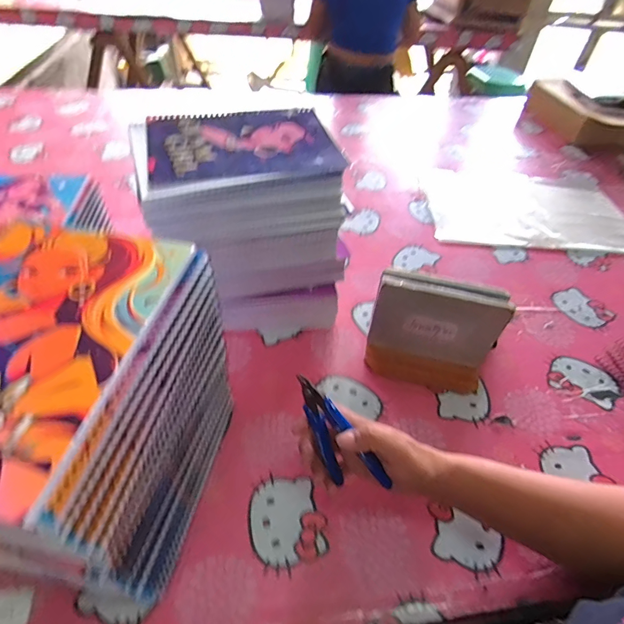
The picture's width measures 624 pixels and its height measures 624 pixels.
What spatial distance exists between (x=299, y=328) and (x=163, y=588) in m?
0.32

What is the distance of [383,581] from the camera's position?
0.36 m

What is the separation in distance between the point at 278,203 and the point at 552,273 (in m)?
0.51

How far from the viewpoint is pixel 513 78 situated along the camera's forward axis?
236.7cm

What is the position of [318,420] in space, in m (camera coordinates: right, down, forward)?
(0.006, 0.097, 0.354)

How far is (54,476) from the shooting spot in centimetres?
18.7

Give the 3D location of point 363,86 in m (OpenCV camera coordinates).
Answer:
(0.198, -0.868, 1.524)

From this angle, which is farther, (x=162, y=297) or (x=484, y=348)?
(x=484, y=348)

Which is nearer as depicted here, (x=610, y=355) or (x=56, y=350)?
(x=56, y=350)

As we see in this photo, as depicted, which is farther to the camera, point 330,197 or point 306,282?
point 306,282

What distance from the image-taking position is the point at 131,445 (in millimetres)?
235

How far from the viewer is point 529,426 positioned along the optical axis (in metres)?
0.47

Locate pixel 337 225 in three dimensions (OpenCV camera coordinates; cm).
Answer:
(2.8, -9.5, 43.6)

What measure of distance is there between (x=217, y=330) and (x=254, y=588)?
23.2 cm

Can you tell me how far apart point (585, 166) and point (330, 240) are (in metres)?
0.78

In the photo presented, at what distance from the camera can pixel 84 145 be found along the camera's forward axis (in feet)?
2.85

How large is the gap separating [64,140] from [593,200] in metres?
1.15

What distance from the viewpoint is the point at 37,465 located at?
188 millimetres

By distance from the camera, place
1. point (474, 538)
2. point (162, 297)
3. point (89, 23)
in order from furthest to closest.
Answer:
point (89, 23), point (474, 538), point (162, 297)

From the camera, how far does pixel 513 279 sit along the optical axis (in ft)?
2.12

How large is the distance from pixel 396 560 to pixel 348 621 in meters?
0.07

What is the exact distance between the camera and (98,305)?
260 millimetres

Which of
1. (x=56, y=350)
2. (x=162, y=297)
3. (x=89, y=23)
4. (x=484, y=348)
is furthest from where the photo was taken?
(x=89, y=23)
